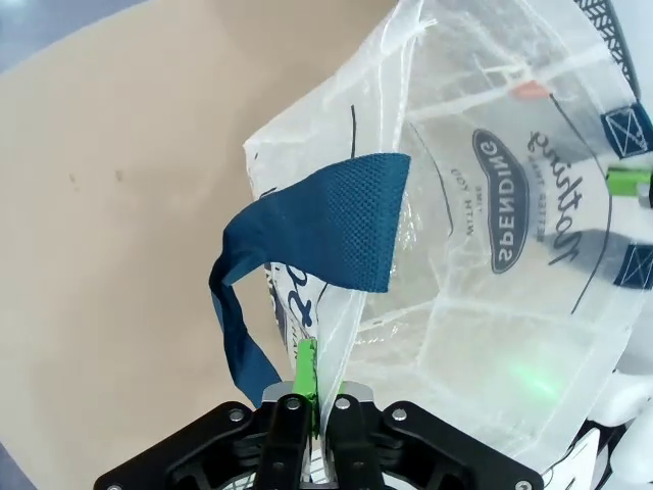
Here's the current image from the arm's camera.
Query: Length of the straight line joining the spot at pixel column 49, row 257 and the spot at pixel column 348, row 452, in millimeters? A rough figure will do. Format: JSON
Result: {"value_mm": 418}
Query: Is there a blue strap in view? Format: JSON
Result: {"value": true}
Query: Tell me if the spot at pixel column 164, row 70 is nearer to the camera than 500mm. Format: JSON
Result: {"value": true}
